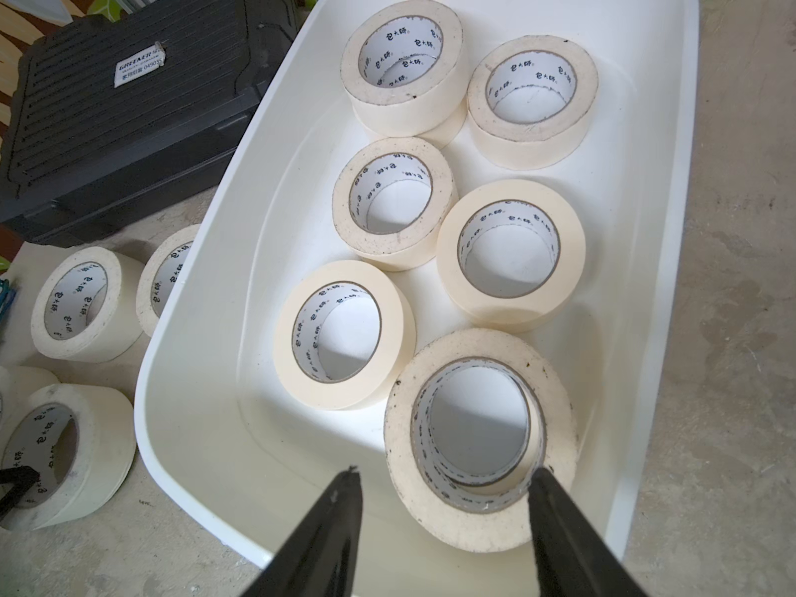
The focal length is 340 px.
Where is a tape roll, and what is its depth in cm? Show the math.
Location: (530, 129)
Opposite edges: (532, 36), (532, 169)
Size in pixels = 169 - 36 = 133 px
Real size ~ 12.2 cm
Depth = focal length * real size / size in pixels = 340 * 12.2 / 133 = 31.2 cm
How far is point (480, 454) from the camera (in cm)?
25.9
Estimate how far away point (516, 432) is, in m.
0.259
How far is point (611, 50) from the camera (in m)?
0.314
